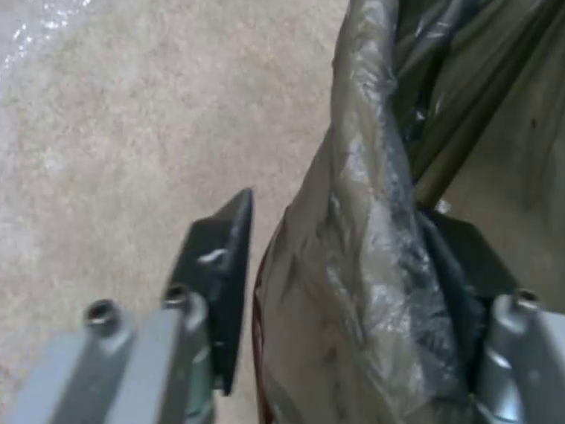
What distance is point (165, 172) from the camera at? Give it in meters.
Close to 0.323 m.
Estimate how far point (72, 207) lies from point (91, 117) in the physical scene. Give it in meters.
Close to 0.067 m.
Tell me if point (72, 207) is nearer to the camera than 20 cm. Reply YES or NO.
NO.
